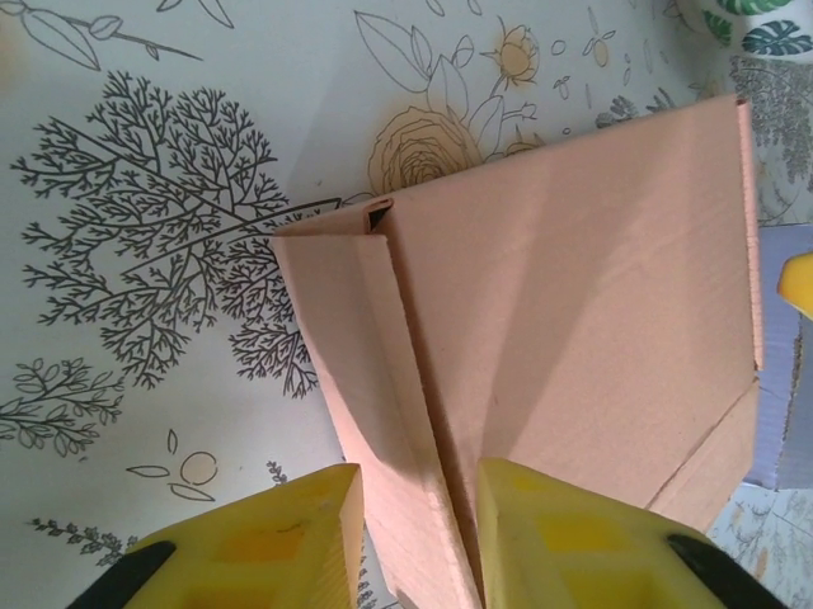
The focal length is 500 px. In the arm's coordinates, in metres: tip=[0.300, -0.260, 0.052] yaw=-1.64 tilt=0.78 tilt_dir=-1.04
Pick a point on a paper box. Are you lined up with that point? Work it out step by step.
Paper box: at (543, 310)
Going straight down, the gripper lands at: (420, 486)
Error right in the image ~ 0.027 m
Error up in the image ~ 0.033 m
Image right, in the arm's axes = (cos(yaw), sin(yaw)) = (cos(-1.64), sin(-1.64)) = (-0.069, -0.998)
Image up, in the arm's axes = (-sin(yaw), cos(yaw)) = (0.998, -0.069)
Move = error right * image right + error up * image up = 0.027 * (-0.069, -0.998) + 0.033 * (0.998, -0.069) = (0.031, -0.029) m
New position = tip + move = (0.300, -0.260) + (0.031, -0.029) = (0.331, -0.289) m
Distance to move = sqrt(0.031**2 + (-0.029)**2) = 0.042 m
Lined up (within 0.02 m)? 0.042 >= 0.02, so no
